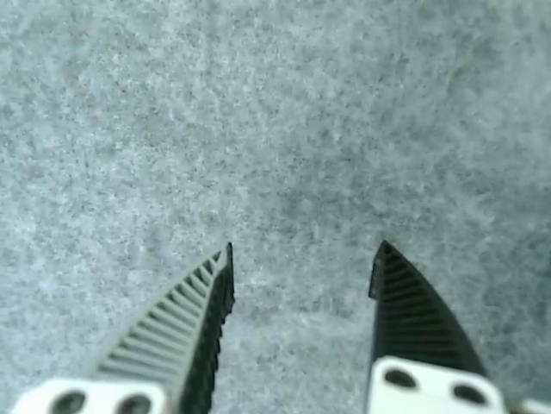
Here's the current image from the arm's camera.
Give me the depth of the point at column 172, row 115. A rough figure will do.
15 centimetres
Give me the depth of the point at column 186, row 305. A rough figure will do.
10 centimetres
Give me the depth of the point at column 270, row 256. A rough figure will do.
16 centimetres
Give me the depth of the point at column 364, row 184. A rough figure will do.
15 centimetres
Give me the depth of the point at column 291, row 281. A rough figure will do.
16 centimetres
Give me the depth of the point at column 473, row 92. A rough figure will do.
14 centimetres
